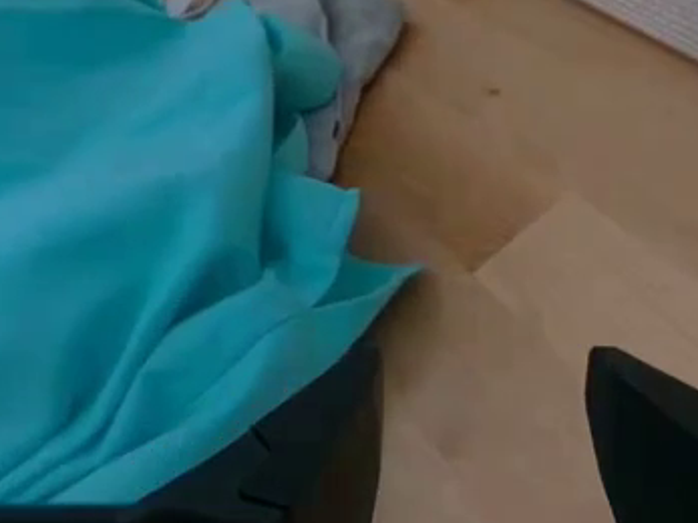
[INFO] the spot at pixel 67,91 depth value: 26.0 centimeters
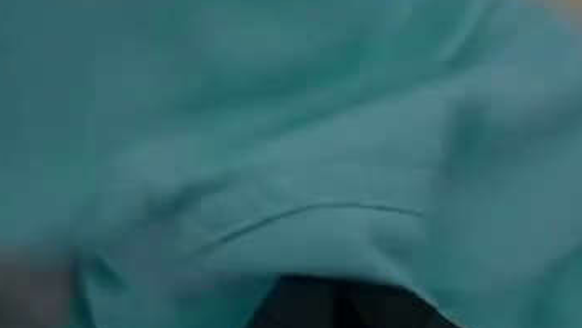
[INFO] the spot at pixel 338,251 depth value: 9.9 centimeters
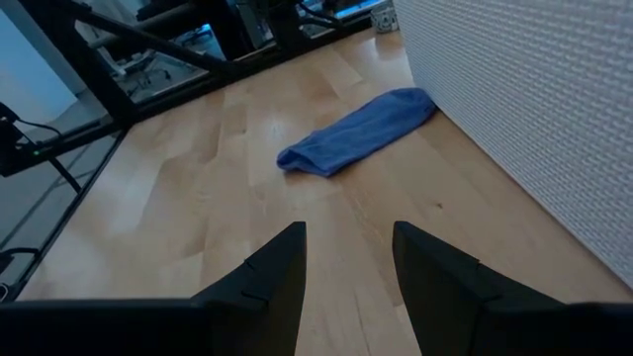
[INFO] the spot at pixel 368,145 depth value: 31.9 centimeters
